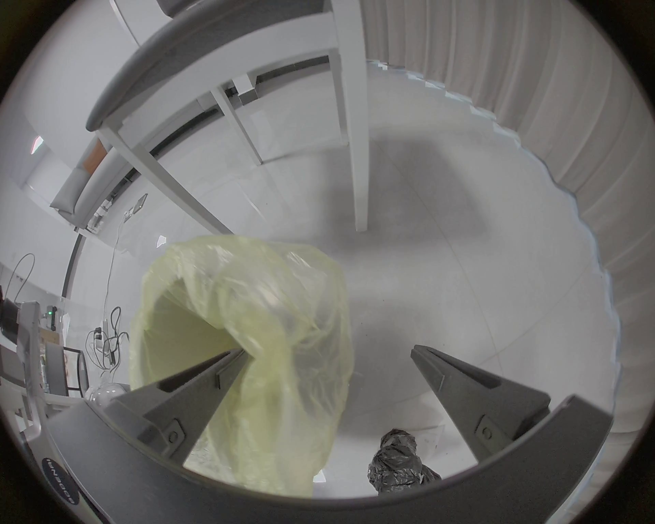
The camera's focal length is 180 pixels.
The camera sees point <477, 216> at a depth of 37 cm.
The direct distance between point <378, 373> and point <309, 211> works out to 41 cm.
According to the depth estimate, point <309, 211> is 47 cm from the camera.
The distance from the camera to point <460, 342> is 29 cm.
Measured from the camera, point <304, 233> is 44 cm away.
